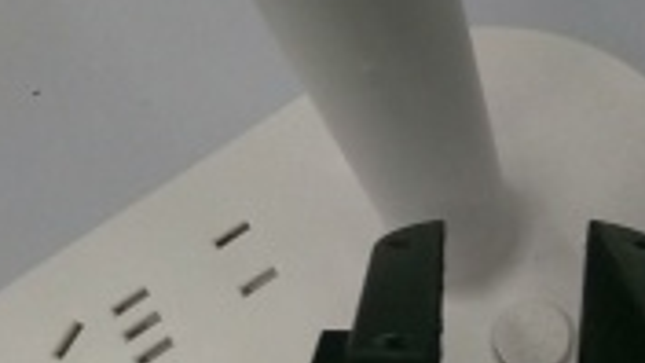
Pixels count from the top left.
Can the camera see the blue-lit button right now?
No.

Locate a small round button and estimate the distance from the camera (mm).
<533, 335>, 136 millimeters

